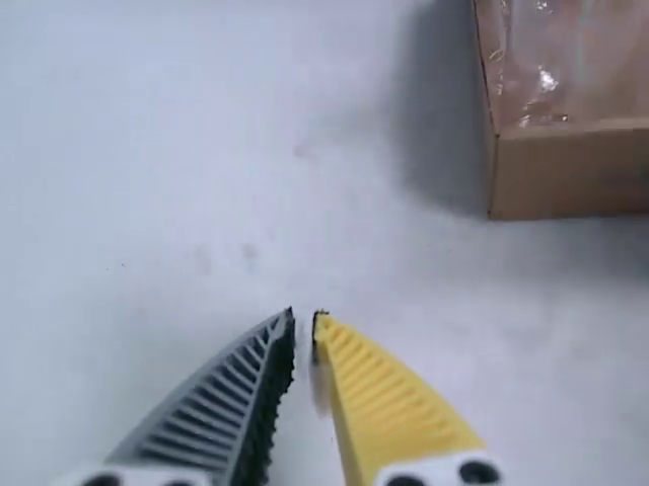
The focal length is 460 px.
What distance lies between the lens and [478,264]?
17.0 cm

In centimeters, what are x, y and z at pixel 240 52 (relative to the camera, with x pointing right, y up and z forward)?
(-4.8, 10.9, 25.9)

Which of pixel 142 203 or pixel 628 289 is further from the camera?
pixel 142 203

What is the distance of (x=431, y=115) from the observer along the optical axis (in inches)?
8.02

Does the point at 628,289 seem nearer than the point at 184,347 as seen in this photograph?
Yes

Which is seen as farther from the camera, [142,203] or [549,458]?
[142,203]

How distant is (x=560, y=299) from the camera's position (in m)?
0.157

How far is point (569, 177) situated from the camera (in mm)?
151

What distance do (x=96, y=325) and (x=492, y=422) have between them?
0.169 meters

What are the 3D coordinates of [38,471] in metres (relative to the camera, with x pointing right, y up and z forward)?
(-0.118, -0.092, 0.186)

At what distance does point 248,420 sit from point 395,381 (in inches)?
1.33

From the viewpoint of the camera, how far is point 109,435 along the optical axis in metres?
0.183

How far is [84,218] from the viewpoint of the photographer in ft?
0.782

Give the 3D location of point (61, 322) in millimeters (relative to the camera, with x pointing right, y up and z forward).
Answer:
(-123, -36, 214)

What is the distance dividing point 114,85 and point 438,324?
0.792ft

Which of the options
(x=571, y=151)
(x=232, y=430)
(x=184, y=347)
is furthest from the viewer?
(x=184, y=347)

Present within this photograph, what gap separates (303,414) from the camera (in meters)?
0.166

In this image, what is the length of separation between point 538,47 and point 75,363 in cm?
24.5

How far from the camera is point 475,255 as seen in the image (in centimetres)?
17.2

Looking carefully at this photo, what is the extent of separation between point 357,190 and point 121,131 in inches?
5.86

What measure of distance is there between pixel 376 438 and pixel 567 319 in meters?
0.098

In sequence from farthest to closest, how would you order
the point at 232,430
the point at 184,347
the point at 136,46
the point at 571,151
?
the point at 136,46 → the point at 184,347 → the point at 571,151 → the point at 232,430

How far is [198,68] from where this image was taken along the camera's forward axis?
0.264 meters
